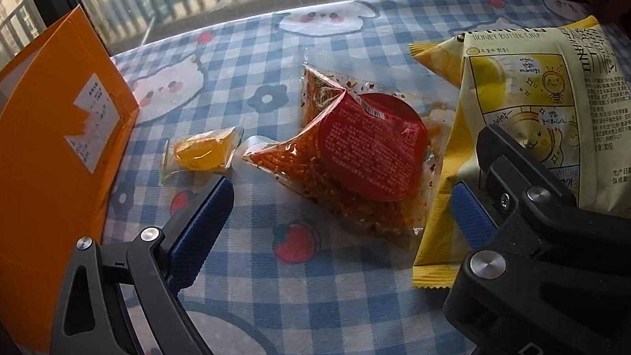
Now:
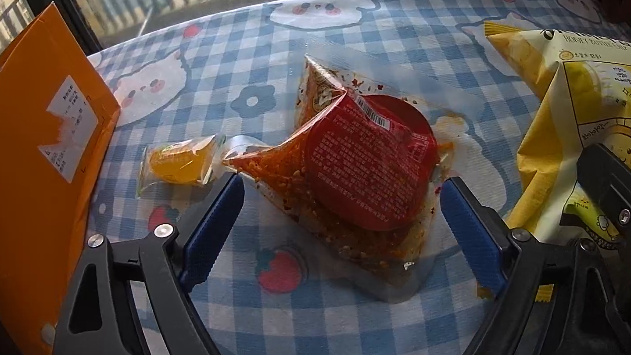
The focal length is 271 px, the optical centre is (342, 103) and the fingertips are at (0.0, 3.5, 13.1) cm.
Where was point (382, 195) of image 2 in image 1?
[387, 171]
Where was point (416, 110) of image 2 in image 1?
[406, 104]
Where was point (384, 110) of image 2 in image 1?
[378, 105]
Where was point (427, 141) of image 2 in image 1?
[417, 127]
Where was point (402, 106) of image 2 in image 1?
[393, 101]
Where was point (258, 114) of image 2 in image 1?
[273, 109]
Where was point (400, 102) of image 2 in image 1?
[391, 98]
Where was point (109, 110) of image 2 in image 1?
[129, 108]
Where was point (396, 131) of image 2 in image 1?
[390, 120]
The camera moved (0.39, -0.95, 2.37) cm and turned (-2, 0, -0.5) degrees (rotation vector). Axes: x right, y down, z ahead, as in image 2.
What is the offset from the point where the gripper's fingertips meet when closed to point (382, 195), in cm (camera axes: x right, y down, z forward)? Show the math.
Same point in image 1: (387, 171)
Lens distortion: small
Corrected for the turn = (387, 171) rotated by (2, 0, 0.5) degrees = (386, 161)
Shift in y = 161 − 195 = -34 px
Pixels from centre = 161 − 103 = 58 px
Depth = (focal length × move down − pixels from centre × move ahead) / shift = (271 × (-0.95) − 58 × 2.37) / (-34) = (-257.45 − 137.46) / (-34) = -394.91 / (-34) = 11.6 cm
Right of the camera ≈ 1.8 cm
Down from the camera ≈ 4.1 cm
From the fingertips = (right, down, depth) − fingertips = (1.8, 4.1, 11.6) − (0.0, 3.5, 13.1) = (1.8, 0.6, -1.5) cm
Between the fingers? yes
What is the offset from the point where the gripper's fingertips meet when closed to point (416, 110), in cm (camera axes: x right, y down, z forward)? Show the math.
Same point in image 1: (406, 104)
Lens distortion: small
Corrected for the turn = (406, 104) rotated by (2, 0, 0.5) degrees = (406, 95)
Shift in y = 95 − 110 = -15 px
Pixels from centre = 95 − 103 = -8 px
Depth = (focal length × move down − pixels from centre × move ahead) / shift = (271 × (-0.95) − (-8) × 2.37) / (-15) = (-257.45 − (-18.96)) / (-15) = -238.49 / (-15) = 15.9 cm
Right of the camera ≈ 4.5 cm
Down from the camera ≈ 0.5 cm
From the fingertips = (right, down, depth) − fingertips = (4.5, 0.5, 15.9) − (0.0, 3.5, 13.1) = (4.5, -3.0, 2.8) cm
Between the fingers? no
